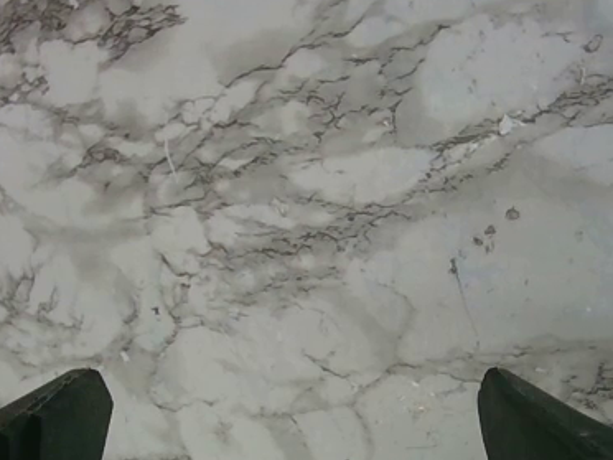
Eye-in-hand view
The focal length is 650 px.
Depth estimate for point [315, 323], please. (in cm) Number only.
33.7

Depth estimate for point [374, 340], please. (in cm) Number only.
31.9

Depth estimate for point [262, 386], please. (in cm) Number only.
36.0

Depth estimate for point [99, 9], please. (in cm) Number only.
40.1

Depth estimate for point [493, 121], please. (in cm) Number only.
28.1

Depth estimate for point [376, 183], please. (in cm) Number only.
31.2

